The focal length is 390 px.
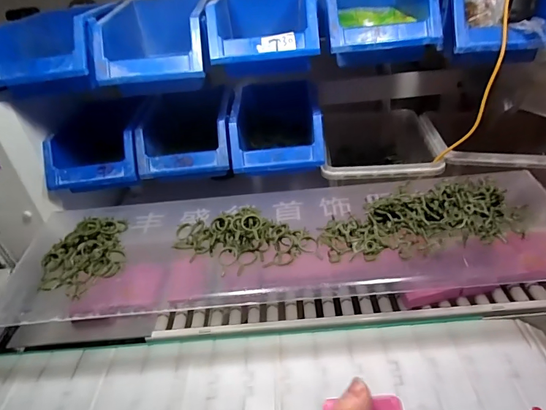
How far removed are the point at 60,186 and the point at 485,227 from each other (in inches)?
20.70

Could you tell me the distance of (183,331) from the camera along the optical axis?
1.532ft

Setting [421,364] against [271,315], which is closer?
[421,364]

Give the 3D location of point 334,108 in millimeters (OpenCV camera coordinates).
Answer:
(104, -162, 644)

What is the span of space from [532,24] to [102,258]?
0.52 metres

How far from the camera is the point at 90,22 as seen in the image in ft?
1.48

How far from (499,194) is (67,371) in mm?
515

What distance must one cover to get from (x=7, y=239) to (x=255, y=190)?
38.4 centimetres

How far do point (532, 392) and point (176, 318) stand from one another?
1.285 feet

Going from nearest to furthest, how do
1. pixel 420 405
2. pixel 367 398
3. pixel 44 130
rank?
pixel 367 398 < pixel 420 405 < pixel 44 130

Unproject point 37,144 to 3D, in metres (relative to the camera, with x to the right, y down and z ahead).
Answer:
(-0.306, -0.078, 0.515)

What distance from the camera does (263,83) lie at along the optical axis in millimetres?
607

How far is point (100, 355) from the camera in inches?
17.46

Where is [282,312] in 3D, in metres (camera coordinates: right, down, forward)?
(0.012, 0.134, 0.480)

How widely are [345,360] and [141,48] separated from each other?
502 mm

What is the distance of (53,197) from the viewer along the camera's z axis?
0.54 meters

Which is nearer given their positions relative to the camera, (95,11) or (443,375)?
(443,375)

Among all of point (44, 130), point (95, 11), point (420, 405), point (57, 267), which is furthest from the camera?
point (44, 130)

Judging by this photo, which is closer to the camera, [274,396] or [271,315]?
[274,396]

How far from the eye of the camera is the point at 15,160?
49.9 centimetres

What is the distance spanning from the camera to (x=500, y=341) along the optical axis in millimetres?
403

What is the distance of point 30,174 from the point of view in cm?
51.6

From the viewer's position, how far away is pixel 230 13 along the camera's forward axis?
1.786ft
